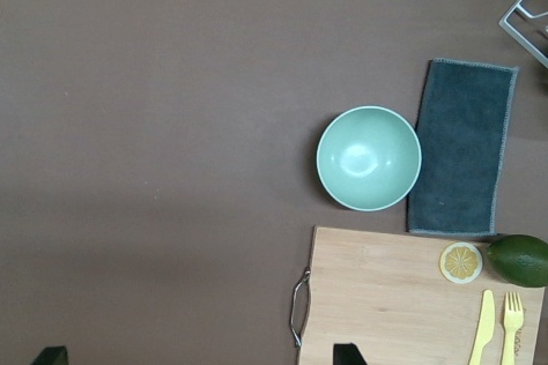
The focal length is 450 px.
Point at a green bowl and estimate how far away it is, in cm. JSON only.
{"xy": [369, 153], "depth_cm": 60.6}
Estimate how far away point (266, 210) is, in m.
0.624
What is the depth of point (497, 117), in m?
0.609
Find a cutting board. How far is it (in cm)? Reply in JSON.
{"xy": [382, 297], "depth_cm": 62.2}
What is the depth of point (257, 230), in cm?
62.6
